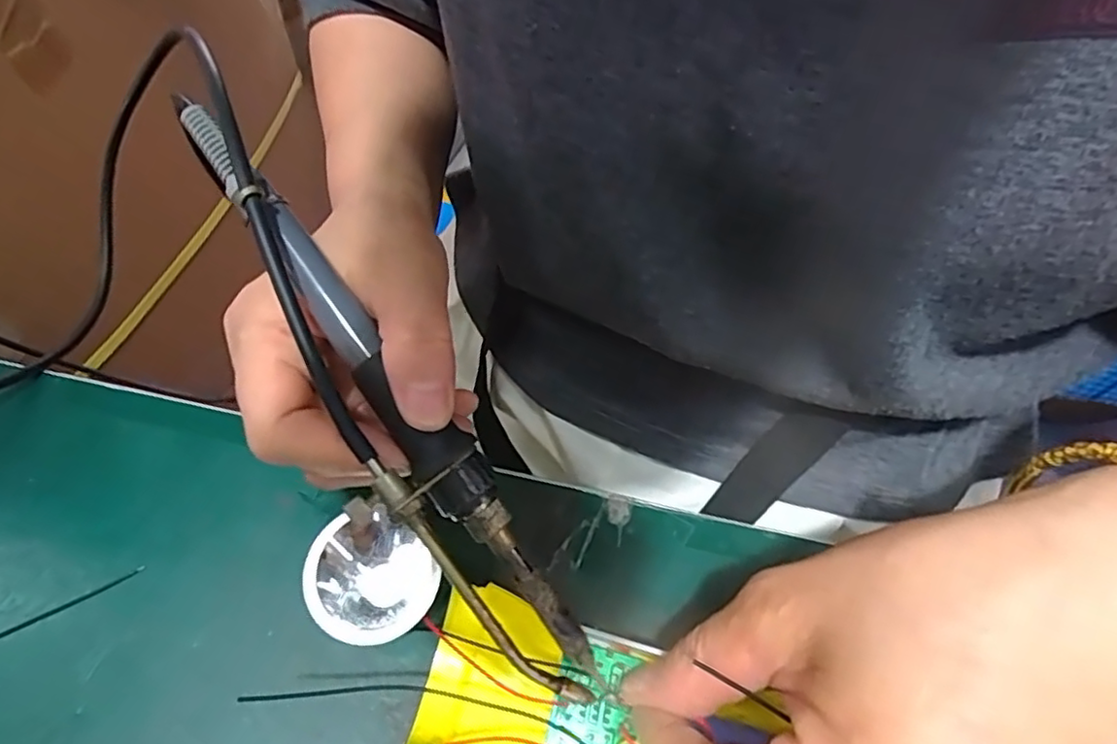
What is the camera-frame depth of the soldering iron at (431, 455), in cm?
18.7
